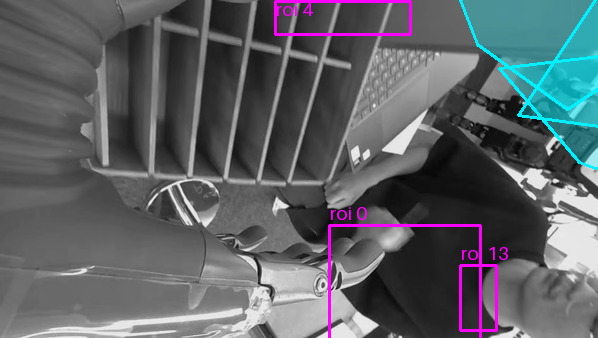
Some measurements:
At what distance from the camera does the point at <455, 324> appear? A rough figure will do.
around 61 centimetres
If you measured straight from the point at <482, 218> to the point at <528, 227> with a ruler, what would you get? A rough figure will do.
around 8 centimetres
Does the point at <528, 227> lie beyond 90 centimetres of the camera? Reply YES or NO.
NO
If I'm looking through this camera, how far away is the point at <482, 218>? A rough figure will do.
around 66 centimetres
